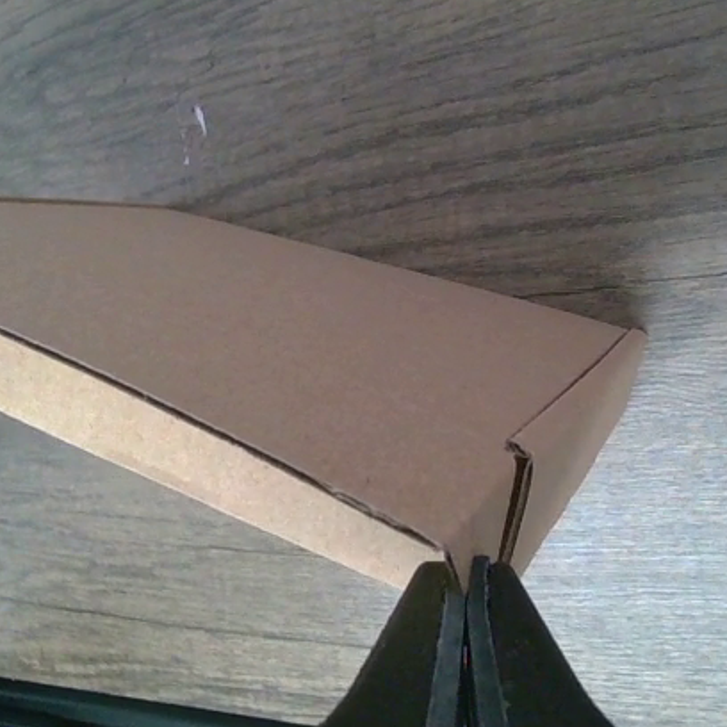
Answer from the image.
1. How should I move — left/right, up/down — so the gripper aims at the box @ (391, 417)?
0.013 m left / 0.011 m up.
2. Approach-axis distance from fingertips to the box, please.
0.033 m.
